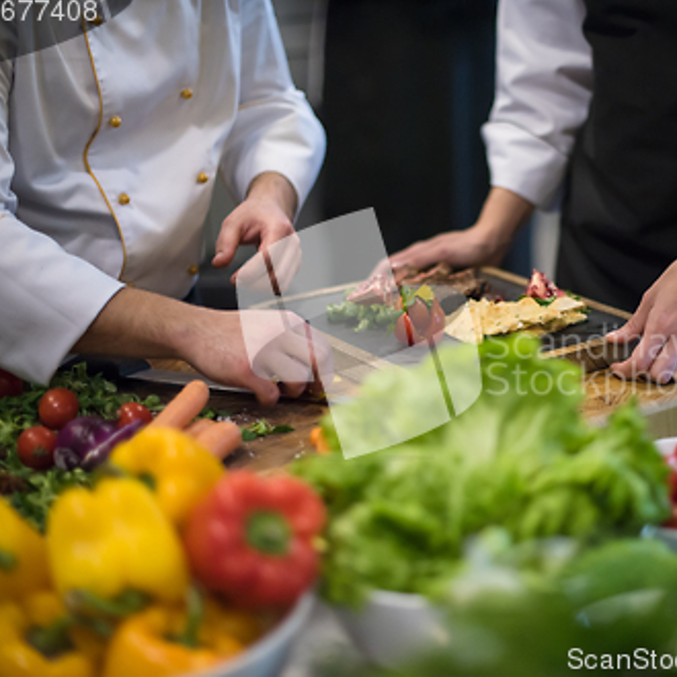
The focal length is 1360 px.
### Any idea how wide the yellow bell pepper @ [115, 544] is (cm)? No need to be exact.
9 cm

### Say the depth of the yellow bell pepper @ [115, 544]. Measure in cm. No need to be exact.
96 cm

